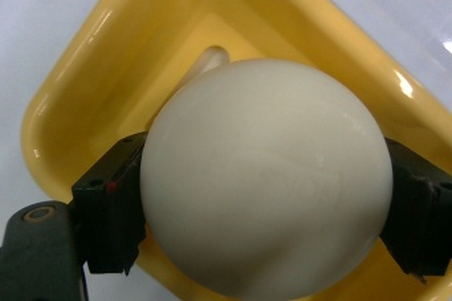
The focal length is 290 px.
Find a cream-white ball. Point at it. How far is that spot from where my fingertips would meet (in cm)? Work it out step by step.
Where the fingertips would meet: at (253, 161), depth ≈ 11.4 cm
Cream-white ball: at (267, 182), depth ≈ 6.6 cm
Forward = object depth - fingertip depth = 6.6 - 11.4 = -4.8 cm
Right of the fingertips ≈ -0.1 cm
Down from the fingertips ≈ 0.2 cm
Straight-line distance = √(forward² + right² + down²) = √((-4.8)² + (-0.1)² + 0.2²) = 4.8 cm
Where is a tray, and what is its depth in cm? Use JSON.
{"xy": [155, 23], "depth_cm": 9.3}
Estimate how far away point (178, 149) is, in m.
0.071
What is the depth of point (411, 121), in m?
0.081
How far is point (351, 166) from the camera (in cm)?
6.8
